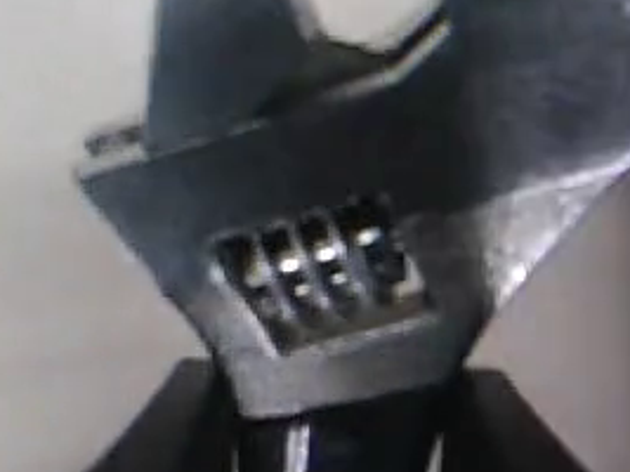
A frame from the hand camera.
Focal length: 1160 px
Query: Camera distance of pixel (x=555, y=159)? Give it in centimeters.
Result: 10.3 cm.
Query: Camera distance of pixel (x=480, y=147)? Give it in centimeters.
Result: 10.4 cm.
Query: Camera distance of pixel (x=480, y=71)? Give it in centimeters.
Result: 10.2 cm.
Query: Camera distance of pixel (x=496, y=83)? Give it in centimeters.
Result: 10.2 cm.
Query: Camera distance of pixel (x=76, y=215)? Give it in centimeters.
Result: 19.5 cm.
